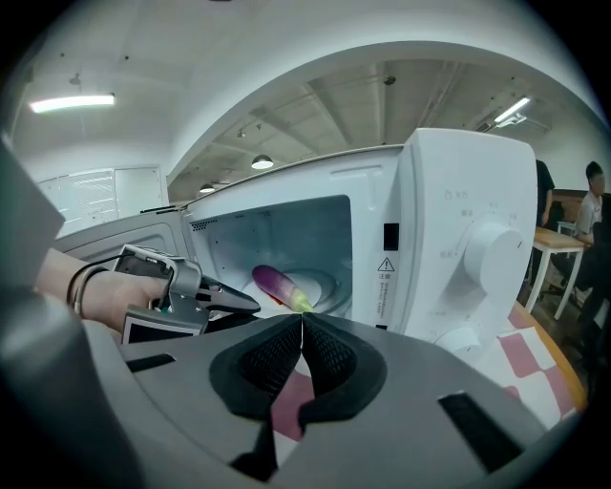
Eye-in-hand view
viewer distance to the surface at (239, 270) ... 35 centimetres
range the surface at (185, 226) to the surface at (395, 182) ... 32 centimetres
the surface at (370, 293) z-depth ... 12 centimetres
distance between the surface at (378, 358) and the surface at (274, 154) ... 510 centimetres
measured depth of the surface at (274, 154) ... 415 centimetres
